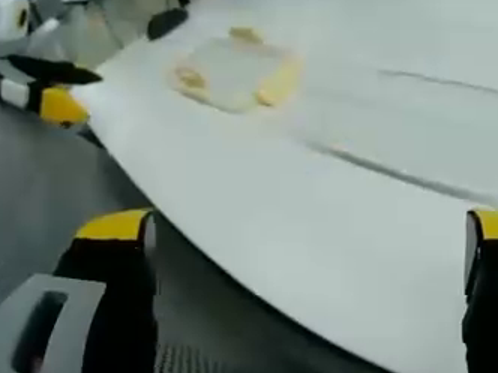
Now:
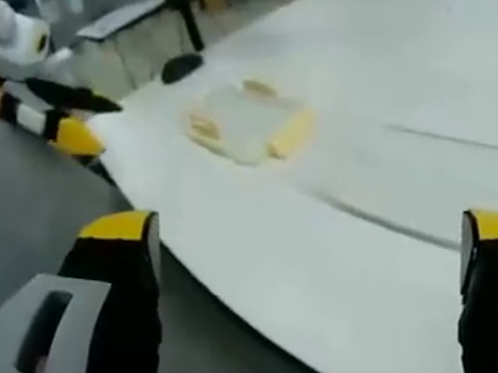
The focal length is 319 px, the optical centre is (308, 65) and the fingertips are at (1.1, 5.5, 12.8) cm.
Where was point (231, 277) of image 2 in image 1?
[223, 235]
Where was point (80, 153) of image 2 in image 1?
[65, 120]
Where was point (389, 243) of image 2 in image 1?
[385, 190]
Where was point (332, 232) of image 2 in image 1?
[324, 180]
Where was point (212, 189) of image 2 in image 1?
[200, 141]
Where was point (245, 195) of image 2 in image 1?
[233, 145]
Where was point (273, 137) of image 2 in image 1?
[262, 85]
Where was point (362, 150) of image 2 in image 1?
[354, 95]
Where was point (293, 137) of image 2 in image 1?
[282, 84]
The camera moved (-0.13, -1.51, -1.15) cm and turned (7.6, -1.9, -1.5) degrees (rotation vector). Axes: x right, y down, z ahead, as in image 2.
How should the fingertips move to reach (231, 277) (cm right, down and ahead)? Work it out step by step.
In image 1: (223, 235)
Lens distortion: too large to triangulate
Estimated depth ≈ 19.7 cm
Right of the camera ≈ -5.8 cm
Down from the camera ≈ 16.2 cm
Offset = (right, down, depth) - fingertips = (-5.8, 16.2, 19.7) - (1.1, 5.5, 12.8) = (-6.9, 10.7, 6.9) cm
If I closed now, would that point be between the fingertips? no
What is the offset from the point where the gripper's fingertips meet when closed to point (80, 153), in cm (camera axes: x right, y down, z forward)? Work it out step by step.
In image 1: (65, 120)
Lens distortion: too large to triangulate
Estimated depth ≈ 23.5 cm
Right of the camera ≈ -21.5 cm
Down from the camera ≈ 8.3 cm
Offset = (right, down, depth) - fingertips = (-21.5, 8.3, 23.5) - (1.1, 5.5, 12.8) = (-22.6, 2.8, 10.7) cm
If I closed now, would that point be between the fingertips? no
